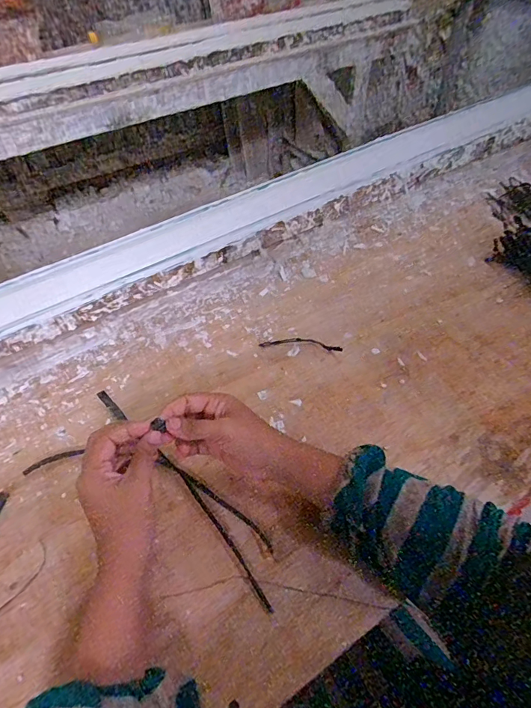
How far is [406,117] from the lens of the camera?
201.7 cm

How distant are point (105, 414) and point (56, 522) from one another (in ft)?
0.41

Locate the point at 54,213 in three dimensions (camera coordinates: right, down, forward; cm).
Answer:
(-106.5, -70.7, 216.0)

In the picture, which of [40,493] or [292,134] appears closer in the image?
[40,493]

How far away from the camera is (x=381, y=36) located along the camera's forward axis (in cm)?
150.3

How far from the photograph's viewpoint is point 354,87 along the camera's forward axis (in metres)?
1.62

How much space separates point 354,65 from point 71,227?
1521mm

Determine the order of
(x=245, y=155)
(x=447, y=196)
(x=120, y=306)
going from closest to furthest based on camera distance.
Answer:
(x=120, y=306) → (x=447, y=196) → (x=245, y=155)

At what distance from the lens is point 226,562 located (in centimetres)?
39.0

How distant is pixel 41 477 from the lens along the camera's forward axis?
0.46 meters

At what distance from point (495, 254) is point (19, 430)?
69.0 cm

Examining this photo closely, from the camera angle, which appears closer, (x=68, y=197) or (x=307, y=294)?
(x=307, y=294)

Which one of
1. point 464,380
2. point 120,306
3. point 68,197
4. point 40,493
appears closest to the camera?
point 40,493

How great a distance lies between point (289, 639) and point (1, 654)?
23.9 centimetres

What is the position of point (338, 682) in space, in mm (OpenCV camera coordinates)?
(57, 258, 336)

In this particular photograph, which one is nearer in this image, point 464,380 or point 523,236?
point 464,380

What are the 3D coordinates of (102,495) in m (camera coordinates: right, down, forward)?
(-0.136, 0.118, 0.357)

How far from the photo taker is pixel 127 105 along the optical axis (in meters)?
1.26

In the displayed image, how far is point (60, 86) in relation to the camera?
1.16 metres

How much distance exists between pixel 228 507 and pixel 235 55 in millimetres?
1415

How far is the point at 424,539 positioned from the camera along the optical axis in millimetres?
354

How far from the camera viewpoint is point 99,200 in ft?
7.40

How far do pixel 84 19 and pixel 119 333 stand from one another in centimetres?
199.2
